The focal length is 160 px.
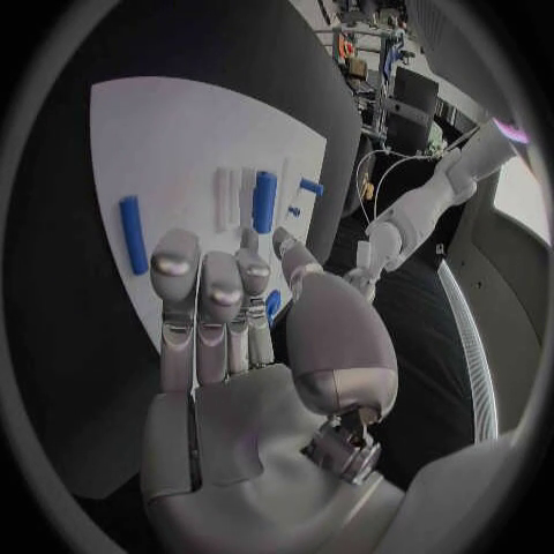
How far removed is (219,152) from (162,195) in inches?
2.56

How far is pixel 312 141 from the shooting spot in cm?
24.5

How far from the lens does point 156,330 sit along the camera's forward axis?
0.15 metres

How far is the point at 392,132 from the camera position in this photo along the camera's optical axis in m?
0.75

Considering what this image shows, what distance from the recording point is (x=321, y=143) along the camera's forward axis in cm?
27.5

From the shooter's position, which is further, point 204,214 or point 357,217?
point 357,217

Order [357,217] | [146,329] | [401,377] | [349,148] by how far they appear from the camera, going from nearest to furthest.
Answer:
[146,329] < [349,148] < [401,377] < [357,217]

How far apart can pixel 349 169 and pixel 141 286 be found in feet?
2.26

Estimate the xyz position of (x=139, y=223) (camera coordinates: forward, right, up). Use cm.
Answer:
(9.0, -10.2, 3.2)

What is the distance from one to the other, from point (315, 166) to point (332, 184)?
177 millimetres

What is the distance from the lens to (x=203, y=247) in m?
0.16

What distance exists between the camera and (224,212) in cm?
16.7

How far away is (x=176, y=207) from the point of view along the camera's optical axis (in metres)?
0.12

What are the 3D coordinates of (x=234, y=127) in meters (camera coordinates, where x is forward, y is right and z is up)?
(0.129, -0.039, 0.123)

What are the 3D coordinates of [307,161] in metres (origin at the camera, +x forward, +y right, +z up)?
(0.257, 0.066, 0.173)

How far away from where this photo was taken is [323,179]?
364 millimetres

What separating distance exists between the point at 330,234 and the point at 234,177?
592mm

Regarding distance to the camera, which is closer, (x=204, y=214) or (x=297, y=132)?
(x=204, y=214)

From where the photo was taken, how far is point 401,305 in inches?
48.80

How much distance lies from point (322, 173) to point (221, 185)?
29.2 cm

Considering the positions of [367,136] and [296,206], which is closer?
[296,206]

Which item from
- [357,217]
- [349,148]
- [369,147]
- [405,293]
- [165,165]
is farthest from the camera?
[357,217]

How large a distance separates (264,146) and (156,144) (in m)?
0.13
